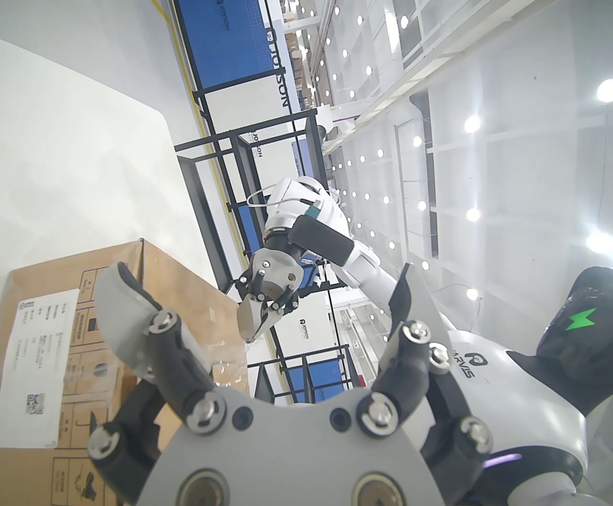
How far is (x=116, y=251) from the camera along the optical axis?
215mm

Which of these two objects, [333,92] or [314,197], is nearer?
[314,197]

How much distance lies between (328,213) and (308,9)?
611.8 cm

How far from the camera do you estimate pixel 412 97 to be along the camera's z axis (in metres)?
4.68

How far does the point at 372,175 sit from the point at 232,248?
4848 mm

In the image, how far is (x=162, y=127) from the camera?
632 mm

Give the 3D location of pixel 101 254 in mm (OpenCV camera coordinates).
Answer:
(-186, -3, 216)

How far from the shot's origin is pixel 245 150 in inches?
44.67

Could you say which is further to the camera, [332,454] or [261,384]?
[261,384]

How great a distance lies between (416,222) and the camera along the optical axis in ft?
17.99

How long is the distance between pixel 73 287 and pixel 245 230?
304.5 centimetres

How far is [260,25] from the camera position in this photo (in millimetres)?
2399

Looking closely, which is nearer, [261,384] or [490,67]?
[261,384]

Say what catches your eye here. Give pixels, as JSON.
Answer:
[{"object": "white label", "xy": [44, 365]}]

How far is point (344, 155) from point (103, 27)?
642.9 cm

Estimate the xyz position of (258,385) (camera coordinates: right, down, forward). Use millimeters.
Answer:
(-239, 888, 1564)

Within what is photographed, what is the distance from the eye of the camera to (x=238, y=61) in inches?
99.30

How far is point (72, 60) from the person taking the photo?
99.7 cm
